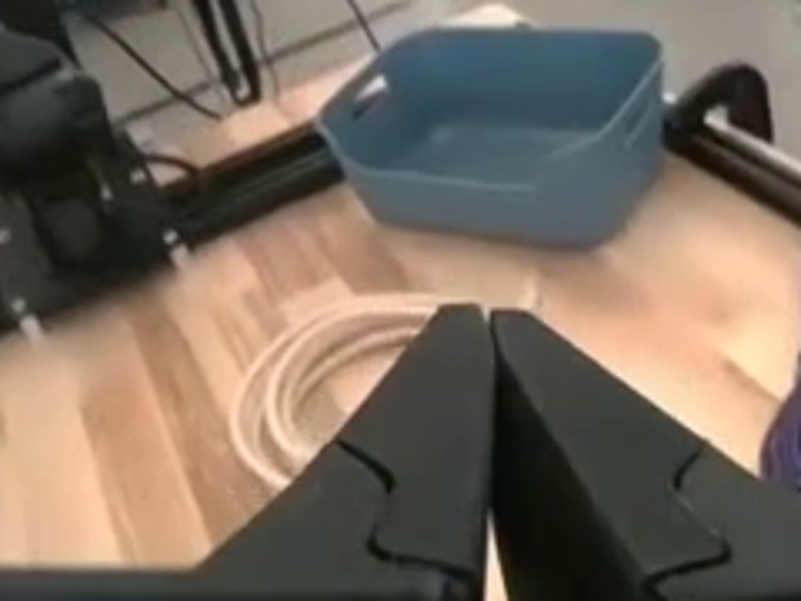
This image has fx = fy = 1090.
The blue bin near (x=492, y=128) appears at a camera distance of 76.2 centimeters.
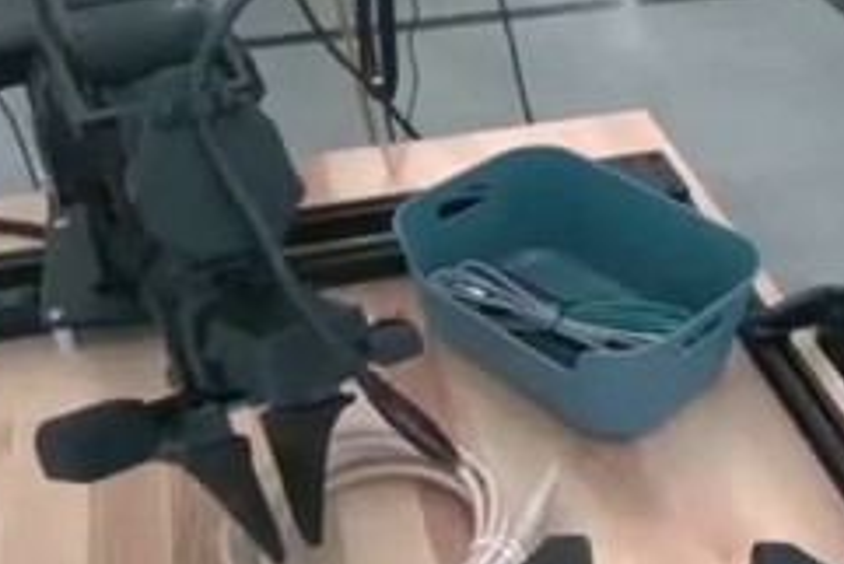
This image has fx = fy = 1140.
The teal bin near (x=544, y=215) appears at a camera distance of 76.6 centimeters.
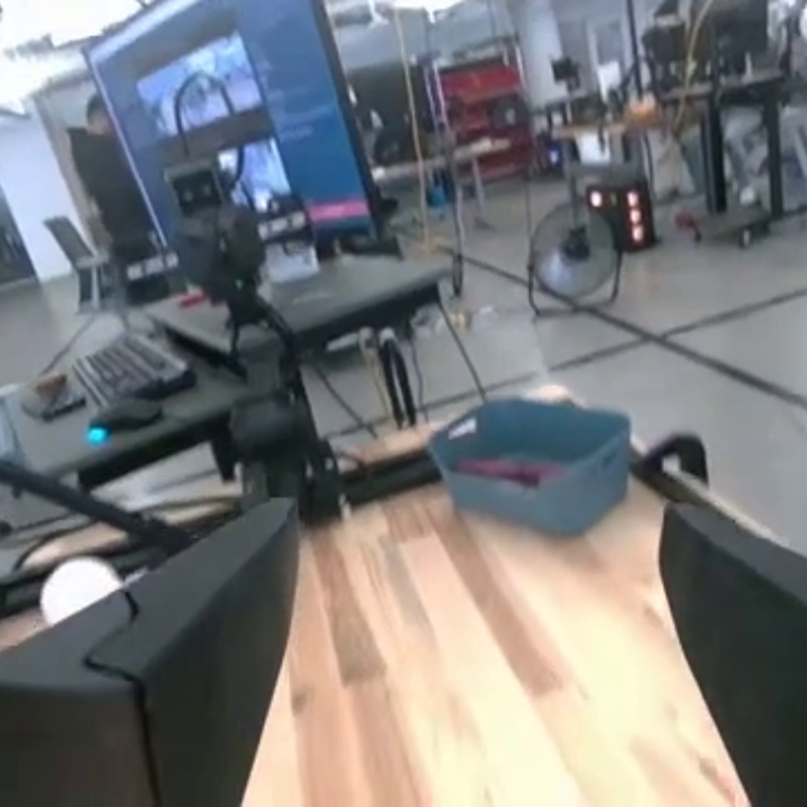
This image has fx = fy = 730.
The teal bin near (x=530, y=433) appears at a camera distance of 86.1 centimeters.
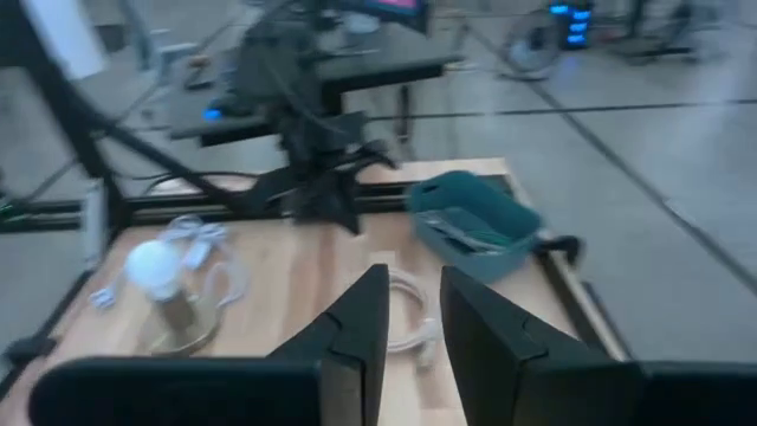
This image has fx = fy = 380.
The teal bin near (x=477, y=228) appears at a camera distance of 67.4 centimeters.
